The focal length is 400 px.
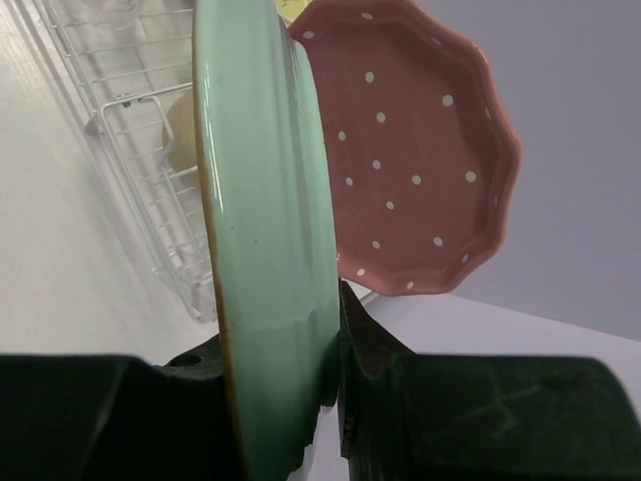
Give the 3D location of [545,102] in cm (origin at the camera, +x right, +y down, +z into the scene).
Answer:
(25.8, -16.2, 46.5)

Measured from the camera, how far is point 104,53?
425 millimetres

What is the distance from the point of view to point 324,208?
0.105m

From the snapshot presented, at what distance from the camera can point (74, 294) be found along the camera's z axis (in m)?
0.433

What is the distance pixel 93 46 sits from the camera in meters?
0.419

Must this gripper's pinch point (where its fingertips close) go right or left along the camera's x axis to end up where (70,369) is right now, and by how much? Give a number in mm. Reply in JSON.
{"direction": "left", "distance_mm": 17}

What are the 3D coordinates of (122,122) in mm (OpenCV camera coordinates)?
(-233, -131, 442)

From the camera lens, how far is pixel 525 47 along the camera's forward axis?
0.456m

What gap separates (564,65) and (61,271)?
59.9cm

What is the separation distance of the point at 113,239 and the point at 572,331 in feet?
2.013

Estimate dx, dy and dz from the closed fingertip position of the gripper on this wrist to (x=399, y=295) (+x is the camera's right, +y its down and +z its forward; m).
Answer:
(0.056, 0.022, 0.132)

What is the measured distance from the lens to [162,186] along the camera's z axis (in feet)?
1.559

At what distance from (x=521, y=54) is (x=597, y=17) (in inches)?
3.18

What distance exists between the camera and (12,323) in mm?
403

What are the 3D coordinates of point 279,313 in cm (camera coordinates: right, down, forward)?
(-0.9, 1.4, 7.5)

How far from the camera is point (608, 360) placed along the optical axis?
48.5 centimetres

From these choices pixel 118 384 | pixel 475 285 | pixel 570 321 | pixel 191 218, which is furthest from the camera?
pixel 475 285

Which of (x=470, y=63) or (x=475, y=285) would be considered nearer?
(x=470, y=63)

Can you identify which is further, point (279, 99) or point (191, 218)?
point (191, 218)

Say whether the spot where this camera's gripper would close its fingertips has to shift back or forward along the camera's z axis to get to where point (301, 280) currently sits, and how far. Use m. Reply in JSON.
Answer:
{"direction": "back", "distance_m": 0.068}

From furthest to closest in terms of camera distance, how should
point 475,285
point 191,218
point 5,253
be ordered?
point 475,285, point 191,218, point 5,253

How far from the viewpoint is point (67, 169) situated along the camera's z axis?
0.418 metres

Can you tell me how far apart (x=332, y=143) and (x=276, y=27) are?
0.197 metres

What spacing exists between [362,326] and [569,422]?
0.067m

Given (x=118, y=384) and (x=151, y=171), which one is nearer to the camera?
(x=118, y=384)

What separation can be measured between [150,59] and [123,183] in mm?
148

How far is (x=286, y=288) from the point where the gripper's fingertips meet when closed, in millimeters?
73
